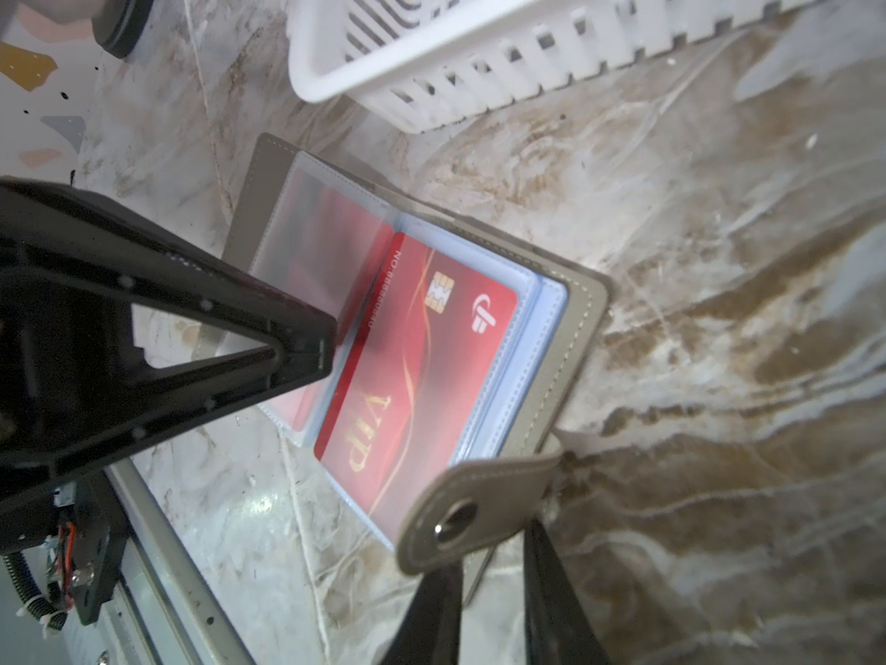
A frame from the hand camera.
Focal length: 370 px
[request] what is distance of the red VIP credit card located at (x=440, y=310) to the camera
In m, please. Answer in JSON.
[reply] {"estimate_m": 0.120}
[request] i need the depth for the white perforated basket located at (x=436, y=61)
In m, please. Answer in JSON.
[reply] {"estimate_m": 0.097}
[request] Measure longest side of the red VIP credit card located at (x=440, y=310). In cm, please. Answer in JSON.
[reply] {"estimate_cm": 8.5}
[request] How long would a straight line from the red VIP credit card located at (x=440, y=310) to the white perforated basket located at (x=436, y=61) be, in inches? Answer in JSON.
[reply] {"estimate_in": 2.5}
